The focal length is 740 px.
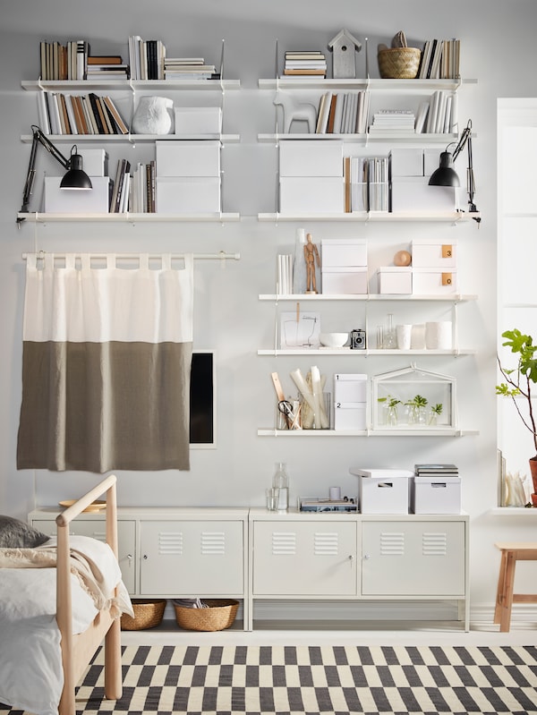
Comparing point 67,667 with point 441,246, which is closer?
point 67,667

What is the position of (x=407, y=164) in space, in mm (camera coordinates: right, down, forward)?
(706, -981, 3734)

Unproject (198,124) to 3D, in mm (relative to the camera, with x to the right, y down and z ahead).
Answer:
(-356, -1178, 3725)

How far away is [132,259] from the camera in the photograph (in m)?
3.82

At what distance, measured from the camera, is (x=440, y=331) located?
145 inches

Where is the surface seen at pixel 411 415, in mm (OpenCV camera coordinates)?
(737, 301, 3801)

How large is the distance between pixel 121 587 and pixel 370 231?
2.18 m

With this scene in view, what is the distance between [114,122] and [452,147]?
1.75 m

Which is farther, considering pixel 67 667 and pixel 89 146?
pixel 89 146

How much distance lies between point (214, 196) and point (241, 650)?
7.13ft

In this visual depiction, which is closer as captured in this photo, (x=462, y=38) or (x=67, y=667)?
(x=67, y=667)

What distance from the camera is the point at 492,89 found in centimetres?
383

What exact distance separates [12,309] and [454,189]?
7.74ft

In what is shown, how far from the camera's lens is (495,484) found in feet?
12.5

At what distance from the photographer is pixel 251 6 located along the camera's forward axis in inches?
151

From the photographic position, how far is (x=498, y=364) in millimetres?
3900

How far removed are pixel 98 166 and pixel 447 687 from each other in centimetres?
288

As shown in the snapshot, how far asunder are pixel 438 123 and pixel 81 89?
184 centimetres

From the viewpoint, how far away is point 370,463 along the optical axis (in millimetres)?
3834

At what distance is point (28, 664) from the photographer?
79.2 inches

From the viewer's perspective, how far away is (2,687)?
1.99m
